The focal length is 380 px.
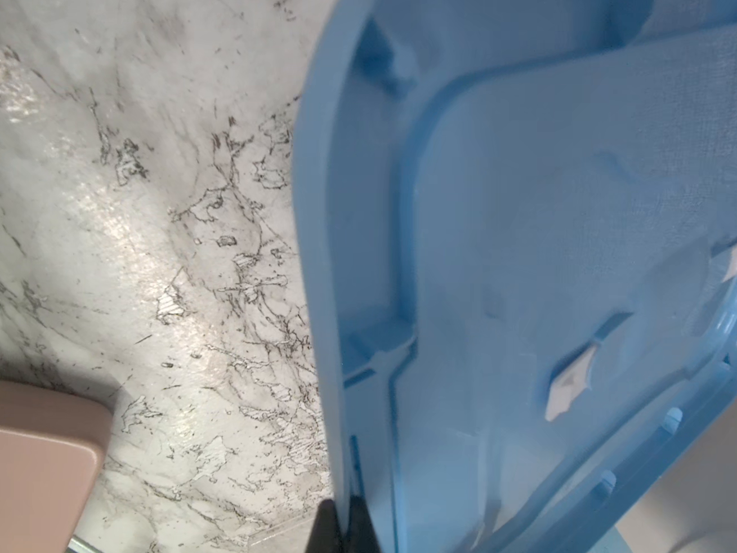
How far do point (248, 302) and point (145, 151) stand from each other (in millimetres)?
81

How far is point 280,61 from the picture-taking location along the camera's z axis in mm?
152

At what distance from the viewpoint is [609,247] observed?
0.131 m

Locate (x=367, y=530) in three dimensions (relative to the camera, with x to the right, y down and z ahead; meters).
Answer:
(0.000, 0.051, 0.077)

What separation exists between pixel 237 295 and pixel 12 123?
0.108 m

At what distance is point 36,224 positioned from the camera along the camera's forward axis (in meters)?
0.152

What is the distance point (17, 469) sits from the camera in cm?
16.9

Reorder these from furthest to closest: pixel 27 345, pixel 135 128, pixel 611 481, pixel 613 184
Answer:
pixel 611 481
pixel 27 345
pixel 135 128
pixel 613 184

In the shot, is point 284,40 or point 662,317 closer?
point 284,40

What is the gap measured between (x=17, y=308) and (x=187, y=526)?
0.661 ft

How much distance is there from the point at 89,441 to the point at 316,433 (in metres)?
0.138

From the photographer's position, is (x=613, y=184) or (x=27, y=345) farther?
(x=27, y=345)

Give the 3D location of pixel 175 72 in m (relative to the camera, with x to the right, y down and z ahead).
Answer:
(-0.074, -0.072, 0.144)

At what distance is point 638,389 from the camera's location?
0.218m

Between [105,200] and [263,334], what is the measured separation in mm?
98

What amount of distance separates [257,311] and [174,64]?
11.1cm

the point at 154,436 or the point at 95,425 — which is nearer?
the point at 95,425

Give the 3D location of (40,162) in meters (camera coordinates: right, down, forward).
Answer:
(-0.131, -0.042, 0.143)

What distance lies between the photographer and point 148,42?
13.7cm

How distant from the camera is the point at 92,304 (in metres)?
0.174

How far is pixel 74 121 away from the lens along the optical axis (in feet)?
0.462

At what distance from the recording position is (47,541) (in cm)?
19.9

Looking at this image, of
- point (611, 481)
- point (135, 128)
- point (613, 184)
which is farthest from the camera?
point (611, 481)
